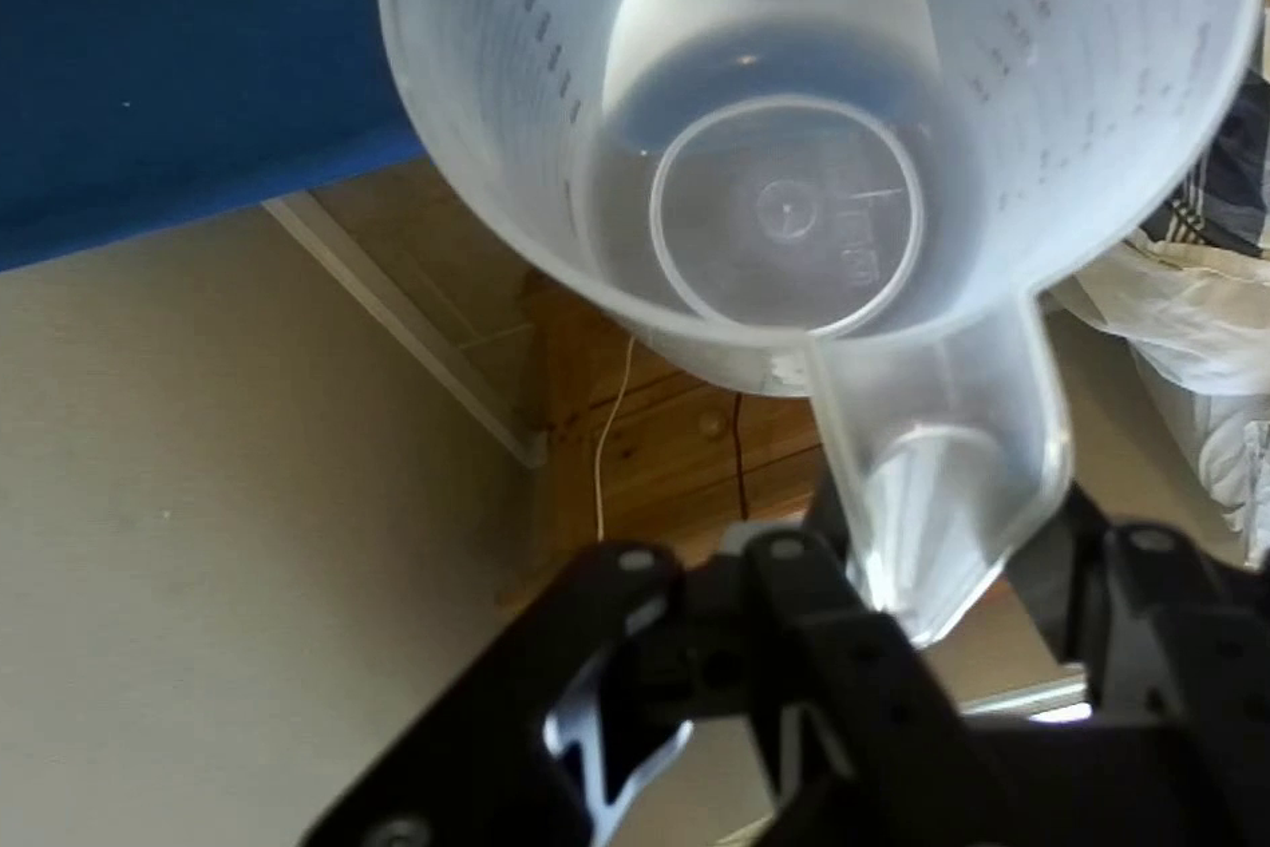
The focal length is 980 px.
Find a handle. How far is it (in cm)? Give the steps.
Position in the image: (944, 426)
Edge pixels: (921, 328), (982, 591)
Apparent size = √((982 - 921)² + (591 - 328)²) = 270 px
Physical size ≈ 4.1 cm
Depth = focal length · physical size / apparent size = 980 · 4.1 / 270 = 14.9 cm
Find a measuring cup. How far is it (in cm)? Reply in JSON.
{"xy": [807, 109], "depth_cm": 23.9}
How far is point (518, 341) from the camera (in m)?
1.956
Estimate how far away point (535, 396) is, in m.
1.984
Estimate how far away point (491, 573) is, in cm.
164.0
